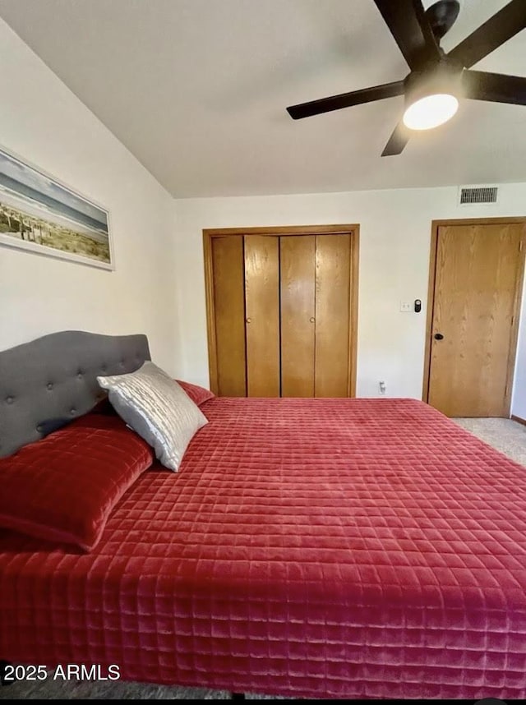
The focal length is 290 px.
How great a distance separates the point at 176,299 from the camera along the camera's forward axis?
10.2 feet

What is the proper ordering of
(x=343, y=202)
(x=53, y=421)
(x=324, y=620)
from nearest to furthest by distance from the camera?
1. (x=324, y=620)
2. (x=53, y=421)
3. (x=343, y=202)

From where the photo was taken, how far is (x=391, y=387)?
10.5 ft

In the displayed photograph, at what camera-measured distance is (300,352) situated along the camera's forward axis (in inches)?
127

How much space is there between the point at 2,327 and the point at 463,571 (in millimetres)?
1753

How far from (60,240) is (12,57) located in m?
0.72

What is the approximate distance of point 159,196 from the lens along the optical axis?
8.82 ft

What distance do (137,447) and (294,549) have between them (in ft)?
2.27

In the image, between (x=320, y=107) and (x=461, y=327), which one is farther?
(x=461, y=327)

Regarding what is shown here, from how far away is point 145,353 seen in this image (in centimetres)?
214

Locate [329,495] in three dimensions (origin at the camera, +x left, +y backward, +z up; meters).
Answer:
(-0.23, -1.03, -0.50)

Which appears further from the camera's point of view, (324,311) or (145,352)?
(324,311)

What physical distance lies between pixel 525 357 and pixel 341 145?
2.73 meters

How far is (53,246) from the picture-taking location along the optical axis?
1.42m

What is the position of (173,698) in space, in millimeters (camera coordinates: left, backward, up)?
(277, -907, -1075)

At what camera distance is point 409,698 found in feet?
2.27

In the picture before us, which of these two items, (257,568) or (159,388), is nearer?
(257,568)

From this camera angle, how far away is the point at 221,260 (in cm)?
318

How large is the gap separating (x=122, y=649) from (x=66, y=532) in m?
0.32

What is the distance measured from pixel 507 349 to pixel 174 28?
3659 millimetres

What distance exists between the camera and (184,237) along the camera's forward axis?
3125mm

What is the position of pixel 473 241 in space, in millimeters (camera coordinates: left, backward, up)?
(-2102, -2906, 1102)

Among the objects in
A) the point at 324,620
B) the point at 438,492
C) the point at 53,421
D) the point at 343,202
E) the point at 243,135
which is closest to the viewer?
the point at 324,620
